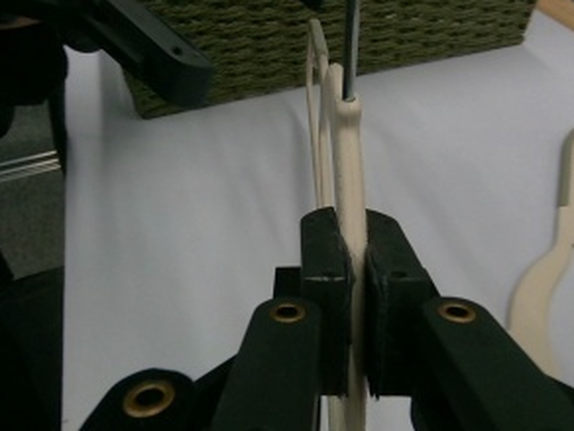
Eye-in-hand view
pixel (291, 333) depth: 2.6in.
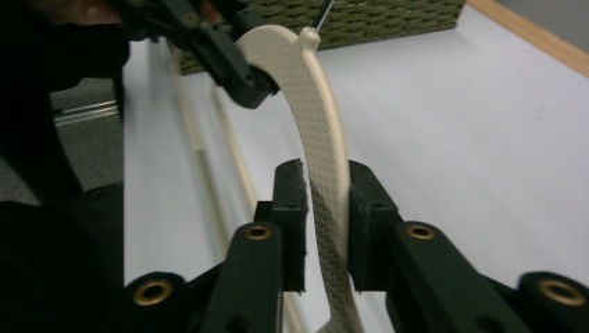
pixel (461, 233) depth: 8.6in.
